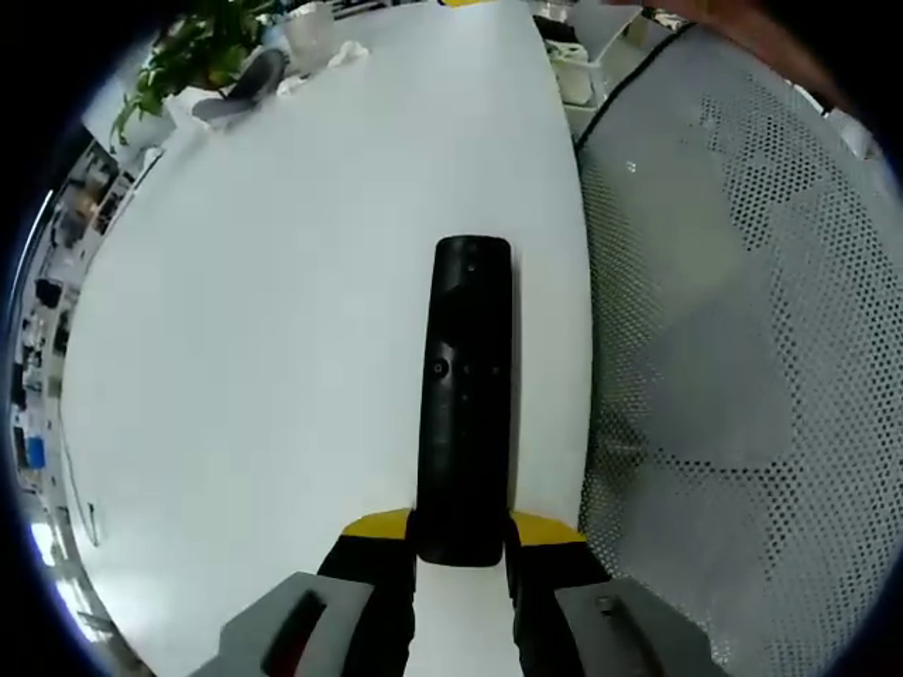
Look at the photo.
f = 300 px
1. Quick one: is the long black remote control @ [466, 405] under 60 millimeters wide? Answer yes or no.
Yes
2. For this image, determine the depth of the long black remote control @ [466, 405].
~110 millimeters
